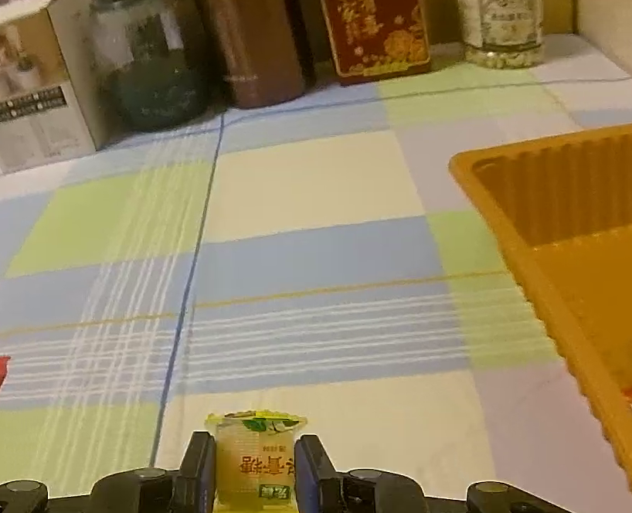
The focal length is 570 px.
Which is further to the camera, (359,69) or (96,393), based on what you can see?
(359,69)

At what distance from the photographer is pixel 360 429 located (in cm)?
27.9

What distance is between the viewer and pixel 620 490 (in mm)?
223

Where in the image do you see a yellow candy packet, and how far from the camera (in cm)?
[256,458], 13.1 cm

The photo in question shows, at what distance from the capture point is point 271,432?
0.137 metres

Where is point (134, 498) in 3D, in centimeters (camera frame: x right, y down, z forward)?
(-2.7, 3.7, 8.1)

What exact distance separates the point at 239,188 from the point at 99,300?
0.158 m

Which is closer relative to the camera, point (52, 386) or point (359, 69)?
point (52, 386)

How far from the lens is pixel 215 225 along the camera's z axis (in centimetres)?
45.4

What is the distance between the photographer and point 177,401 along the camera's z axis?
12.38 inches

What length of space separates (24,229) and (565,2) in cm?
69.1

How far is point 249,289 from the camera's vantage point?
15.08 inches

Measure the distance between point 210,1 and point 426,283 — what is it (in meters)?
0.391

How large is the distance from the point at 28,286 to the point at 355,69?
0.400 metres

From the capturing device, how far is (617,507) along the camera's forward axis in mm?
217

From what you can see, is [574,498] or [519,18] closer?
[574,498]

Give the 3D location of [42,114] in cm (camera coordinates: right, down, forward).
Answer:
(-29.7, -16.3, 57.8)

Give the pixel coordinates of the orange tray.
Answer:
(496, 192)

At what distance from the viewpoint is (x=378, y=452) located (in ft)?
0.876
